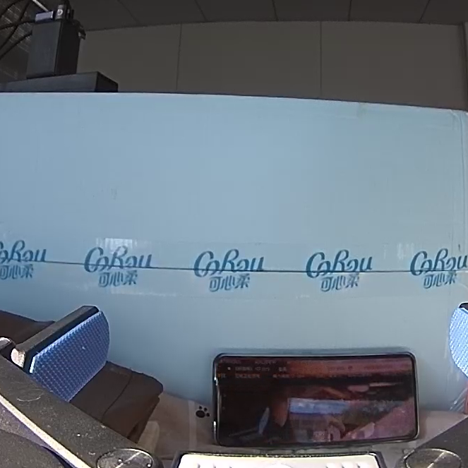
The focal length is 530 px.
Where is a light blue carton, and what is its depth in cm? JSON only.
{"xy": [202, 204], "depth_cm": 40.3}
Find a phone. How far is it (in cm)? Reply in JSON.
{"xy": [315, 397], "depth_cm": 37.7}
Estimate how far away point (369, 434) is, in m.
0.37
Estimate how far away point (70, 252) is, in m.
0.39
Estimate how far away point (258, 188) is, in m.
0.41
